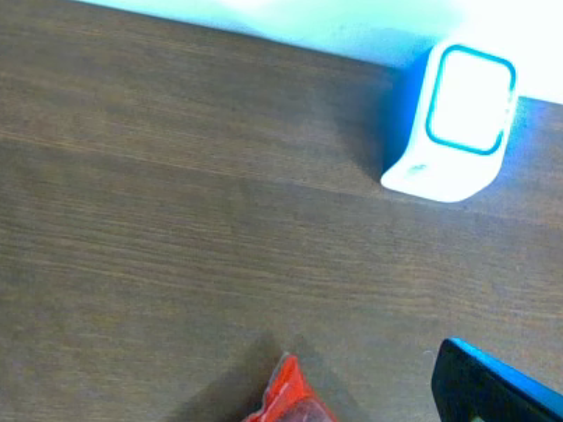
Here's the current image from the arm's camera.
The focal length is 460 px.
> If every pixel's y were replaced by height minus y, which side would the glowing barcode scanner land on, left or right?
Right
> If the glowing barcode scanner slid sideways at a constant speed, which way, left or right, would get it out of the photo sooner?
Right
